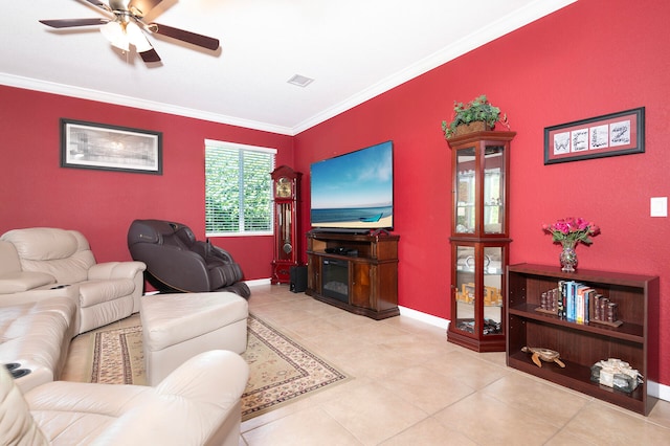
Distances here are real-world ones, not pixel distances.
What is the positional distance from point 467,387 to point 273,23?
3157 millimetres

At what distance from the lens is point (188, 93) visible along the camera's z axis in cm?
411

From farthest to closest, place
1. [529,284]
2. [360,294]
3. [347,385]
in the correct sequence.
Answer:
1. [360,294]
2. [529,284]
3. [347,385]

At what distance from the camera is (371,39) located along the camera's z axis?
291cm

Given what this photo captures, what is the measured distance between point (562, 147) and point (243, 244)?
4380 mm

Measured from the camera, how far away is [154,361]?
200cm

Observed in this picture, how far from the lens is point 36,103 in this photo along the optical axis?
147 inches

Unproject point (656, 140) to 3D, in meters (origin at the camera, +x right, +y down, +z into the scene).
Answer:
(2.00, -0.51, 1.95)

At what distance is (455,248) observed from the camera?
2844mm

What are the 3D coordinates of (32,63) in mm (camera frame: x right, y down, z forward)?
(-3186, -1684, 3324)

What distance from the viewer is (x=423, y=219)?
341 centimetres

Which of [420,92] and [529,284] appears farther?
[420,92]

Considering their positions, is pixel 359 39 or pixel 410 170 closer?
pixel 359 39

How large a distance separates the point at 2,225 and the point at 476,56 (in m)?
5.38

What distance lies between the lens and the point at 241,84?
12.6ft

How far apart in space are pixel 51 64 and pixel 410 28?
3719 millimetres

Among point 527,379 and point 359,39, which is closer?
point 527,379

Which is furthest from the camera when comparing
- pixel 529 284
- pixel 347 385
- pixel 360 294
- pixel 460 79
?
pixel 360 294

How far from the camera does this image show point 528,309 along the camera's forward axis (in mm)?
2361

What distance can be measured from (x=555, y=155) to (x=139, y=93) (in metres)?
4.70

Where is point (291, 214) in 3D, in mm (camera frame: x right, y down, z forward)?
(-708, -145, 5133)

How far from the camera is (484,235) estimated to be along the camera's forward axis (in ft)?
8.70

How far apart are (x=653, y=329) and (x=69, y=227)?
18.5ft
